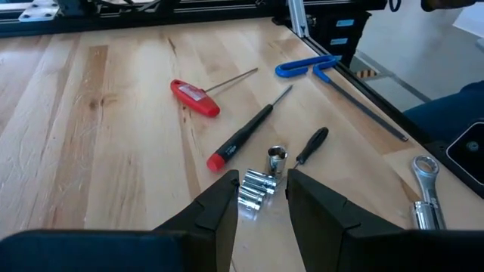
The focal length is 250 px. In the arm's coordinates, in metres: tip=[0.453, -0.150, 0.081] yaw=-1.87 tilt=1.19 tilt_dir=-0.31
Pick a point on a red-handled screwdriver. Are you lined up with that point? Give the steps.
Red-handled screwdriver: pixel (192, 95)
Where the gripper would land if lowered straight down: (255, 259)
Gap right in the image: about -0.066 m
Gap up in the image: about 0.166 m
Image right, in the arm's axes = (cos(yaw), sin(yaw)) = (cos(-1.87), sin(-1.87)) = (-0.295, -0.956)
Image up, in the arm's axes = (-sin(yaw), cos(yaw)) = (0.956, -0.295)
Move = gap right * image right + gap up * image up = -0.066 * (-0.295, -0.956) + 0.166 * (0.956, -0.295) = (0.178, 0.014) m
New position = tip + move = (0.453, -0.150) + (0.178, 0.014) = (0.631, -0.136) m
Distance to move = sqrt(0.178^2 + 0.014^2) = 0.179 m
Lined up (within 0.02 m)? 0.179 >= 0.02, so no
